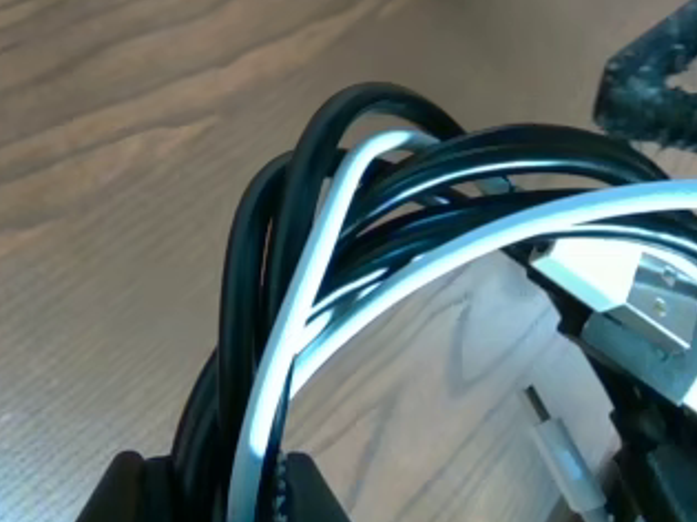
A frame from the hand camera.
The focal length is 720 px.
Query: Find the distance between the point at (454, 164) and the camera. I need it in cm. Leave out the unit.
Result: 10.6
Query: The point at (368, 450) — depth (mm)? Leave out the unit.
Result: 398
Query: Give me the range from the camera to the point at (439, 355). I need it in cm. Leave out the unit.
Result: 44.8
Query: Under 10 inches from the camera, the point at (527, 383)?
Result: No
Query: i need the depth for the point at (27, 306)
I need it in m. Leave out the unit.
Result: 0.265
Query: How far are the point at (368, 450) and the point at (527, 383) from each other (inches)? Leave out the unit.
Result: 6.3
